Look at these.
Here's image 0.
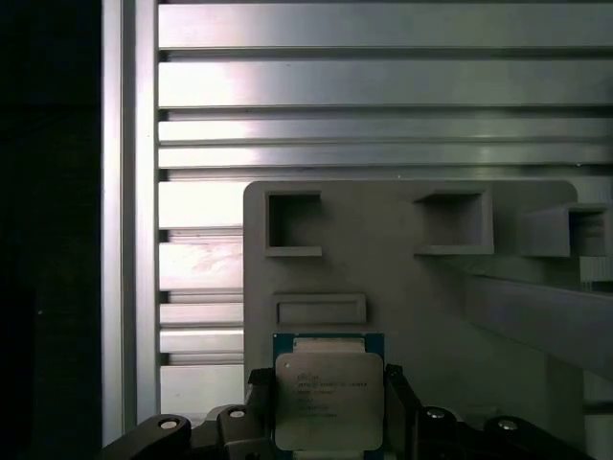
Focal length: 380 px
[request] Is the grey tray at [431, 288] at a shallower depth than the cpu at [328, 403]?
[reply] No
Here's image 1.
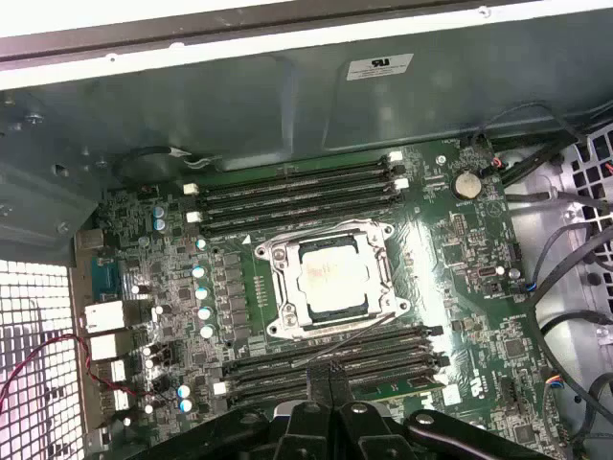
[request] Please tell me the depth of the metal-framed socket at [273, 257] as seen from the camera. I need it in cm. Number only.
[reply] 27.1
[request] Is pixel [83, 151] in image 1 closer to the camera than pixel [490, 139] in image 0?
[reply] Yes
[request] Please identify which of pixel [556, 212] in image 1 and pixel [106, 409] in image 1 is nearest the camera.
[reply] pixel [106, 409] in image 1
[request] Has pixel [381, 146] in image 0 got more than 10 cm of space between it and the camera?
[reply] Yes
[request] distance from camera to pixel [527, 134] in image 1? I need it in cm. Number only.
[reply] 30.6
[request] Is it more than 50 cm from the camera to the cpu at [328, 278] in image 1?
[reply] No
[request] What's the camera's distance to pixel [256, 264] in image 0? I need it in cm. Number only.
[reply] 24.1
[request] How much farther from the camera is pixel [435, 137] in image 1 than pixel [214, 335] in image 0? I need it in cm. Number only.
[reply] 4.0
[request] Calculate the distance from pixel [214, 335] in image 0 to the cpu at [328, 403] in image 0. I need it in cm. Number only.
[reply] 12.1
